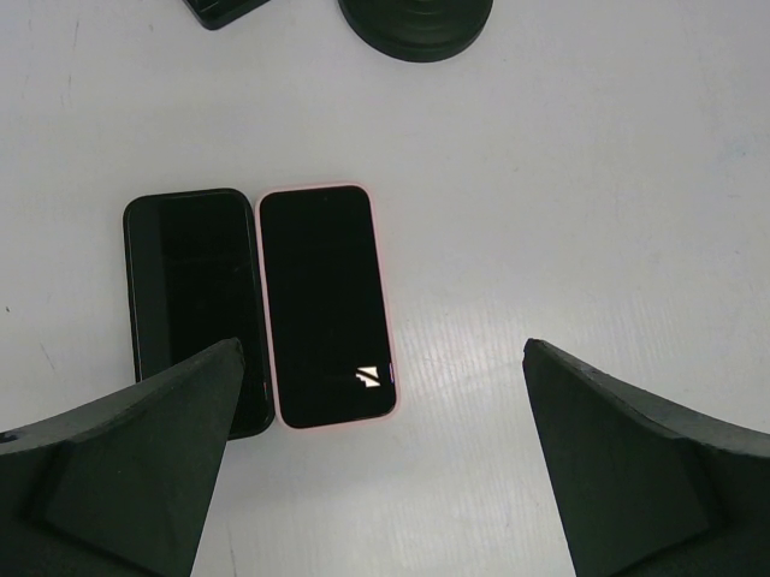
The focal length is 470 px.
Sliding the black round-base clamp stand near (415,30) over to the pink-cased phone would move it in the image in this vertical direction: down.
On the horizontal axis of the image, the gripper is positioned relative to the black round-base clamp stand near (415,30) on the left.
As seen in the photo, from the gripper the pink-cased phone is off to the left.
